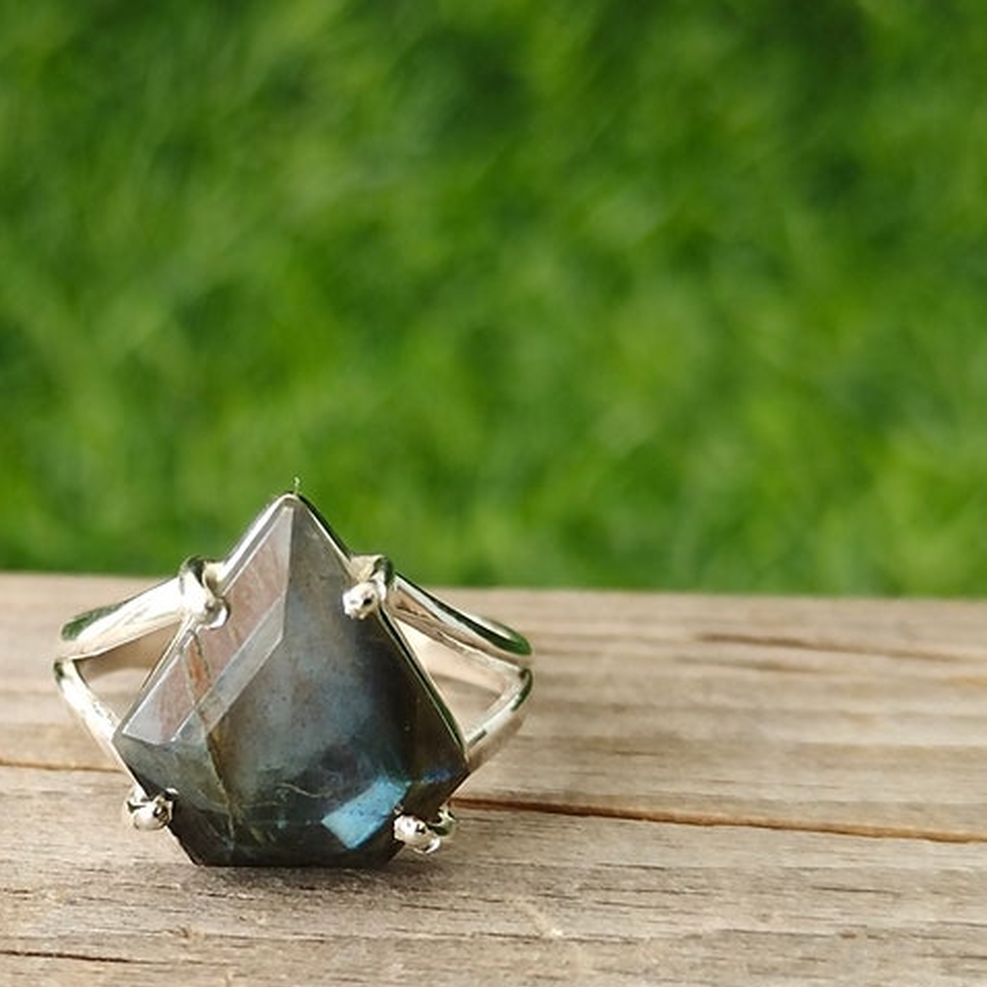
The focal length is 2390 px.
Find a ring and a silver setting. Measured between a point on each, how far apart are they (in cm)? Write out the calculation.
Ring: pixel (294, 698), depth ≈ 10.3 cm
Silver setting: pixel (368, 597), depth ≈ 10.3 cm
Difference in the image plane ≈ 0.5 cm
Depth difference = 10.3 - 10.3 = 0.0 cm
Straight-line distance = √(difference in the image plane² + depth difference²) = √(0.5² + 0.0²) = 0.5 cm
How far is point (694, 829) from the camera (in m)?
0.111
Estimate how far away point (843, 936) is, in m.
0.102
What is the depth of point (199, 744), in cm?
10.3
